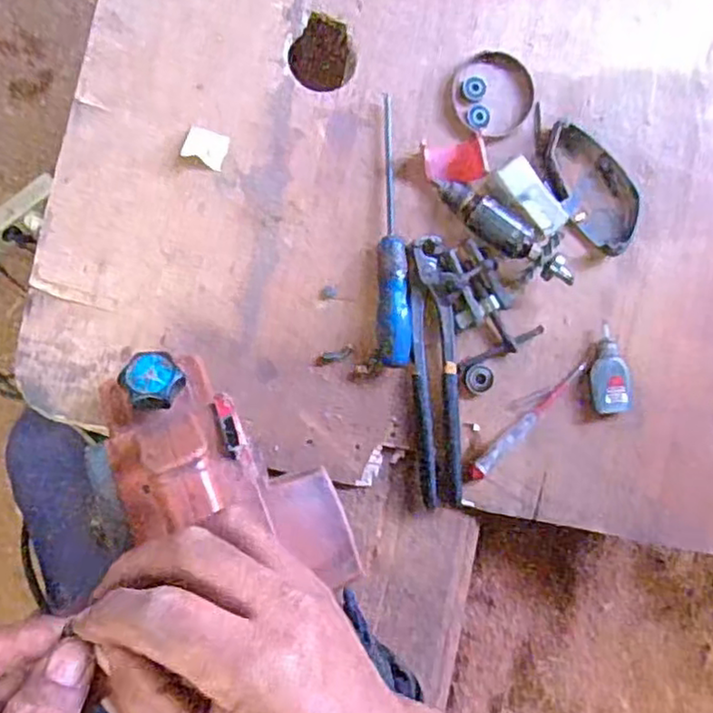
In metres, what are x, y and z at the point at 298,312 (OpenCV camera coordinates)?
(-0.048, -0.037, 0.562)

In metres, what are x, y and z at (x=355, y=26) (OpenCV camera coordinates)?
(-0.001, -0.286, 0.583)

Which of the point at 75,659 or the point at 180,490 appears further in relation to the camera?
the point at 180,490

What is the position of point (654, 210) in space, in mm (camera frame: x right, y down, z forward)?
(270, -132, 610)

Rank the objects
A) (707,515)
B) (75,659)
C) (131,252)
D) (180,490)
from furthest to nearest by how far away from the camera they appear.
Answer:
(707,515) → (131,252) → (180,490) → (75,659)

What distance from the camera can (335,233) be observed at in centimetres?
56.9

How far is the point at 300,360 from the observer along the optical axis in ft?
1.846

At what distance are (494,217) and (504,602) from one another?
1.223 feet

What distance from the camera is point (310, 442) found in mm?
559

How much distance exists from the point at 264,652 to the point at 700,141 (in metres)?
0.602

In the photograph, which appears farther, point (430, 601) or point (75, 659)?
point (430, 601)

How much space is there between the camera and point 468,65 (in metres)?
0.589

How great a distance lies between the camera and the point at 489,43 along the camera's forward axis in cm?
59.6

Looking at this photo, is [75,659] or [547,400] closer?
[75,659]

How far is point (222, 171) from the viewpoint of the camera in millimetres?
559

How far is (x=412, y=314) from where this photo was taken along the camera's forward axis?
56.1 cm

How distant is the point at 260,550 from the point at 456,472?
0.315m

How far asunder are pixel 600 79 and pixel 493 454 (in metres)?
0.354

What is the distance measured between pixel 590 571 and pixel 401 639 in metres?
0.236

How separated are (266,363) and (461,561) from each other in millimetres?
240

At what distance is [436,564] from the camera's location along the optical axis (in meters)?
0.576

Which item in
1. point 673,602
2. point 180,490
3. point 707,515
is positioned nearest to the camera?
point 180,490

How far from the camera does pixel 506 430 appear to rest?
578 mm
